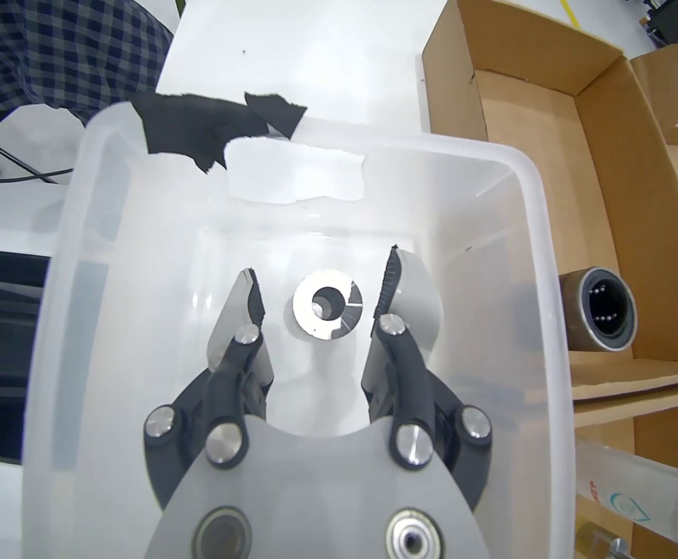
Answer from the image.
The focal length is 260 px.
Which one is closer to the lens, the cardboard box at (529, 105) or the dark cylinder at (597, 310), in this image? Pretty sure it's the dark cylinder.
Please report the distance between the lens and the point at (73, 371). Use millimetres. Somewhere near 85 mm.
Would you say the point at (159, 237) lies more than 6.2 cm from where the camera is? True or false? True.
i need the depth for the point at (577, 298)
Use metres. Its depth is about 0.136 m.
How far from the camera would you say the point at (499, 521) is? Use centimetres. 10.9 cm, roughly.
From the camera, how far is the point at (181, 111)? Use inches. Approximately 3.7 in.
